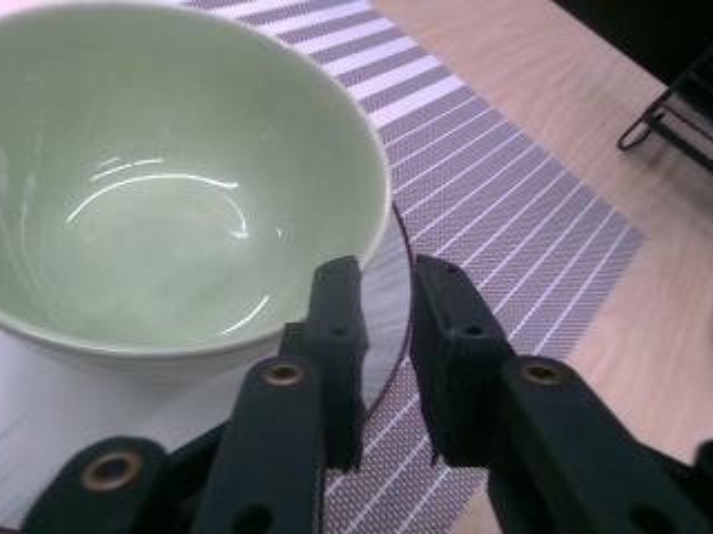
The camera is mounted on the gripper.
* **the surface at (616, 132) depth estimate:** 14 inches
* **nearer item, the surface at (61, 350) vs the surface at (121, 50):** The surface at (61, 350)
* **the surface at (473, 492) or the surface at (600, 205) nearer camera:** The surface at (473, 492)
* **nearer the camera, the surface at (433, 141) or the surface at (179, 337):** The surface at (179, 337)
